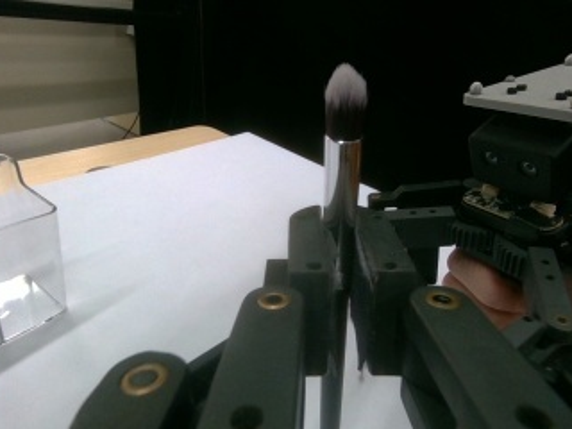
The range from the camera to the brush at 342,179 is eighty-seven millimetres.
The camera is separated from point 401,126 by nine hundred ninety-six millimetres.
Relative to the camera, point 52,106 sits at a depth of one thousand four hundred eighty-three millimetres.
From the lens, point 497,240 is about one hundred eighty-six millimetres away.
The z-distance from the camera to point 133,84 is one thousand seven hundred thirty-four millimetres.
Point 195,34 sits one thousand three hundred twenty-nine millimetres from the camera.
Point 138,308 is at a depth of two hundred ninety-three millimetres.
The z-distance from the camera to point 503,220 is one hundred eighty-four millimetres.
